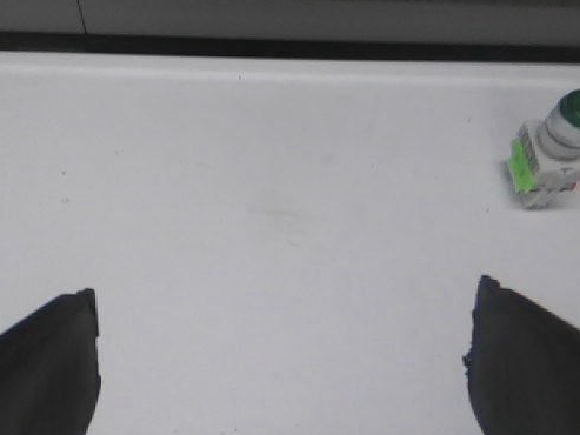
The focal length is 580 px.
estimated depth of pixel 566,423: 8.2 centimeters
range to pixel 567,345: 8.4 centimeters
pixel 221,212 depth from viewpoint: 34.7 centimeters
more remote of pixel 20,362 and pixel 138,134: Pixel 138,134
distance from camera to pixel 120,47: 40.0 centimeters
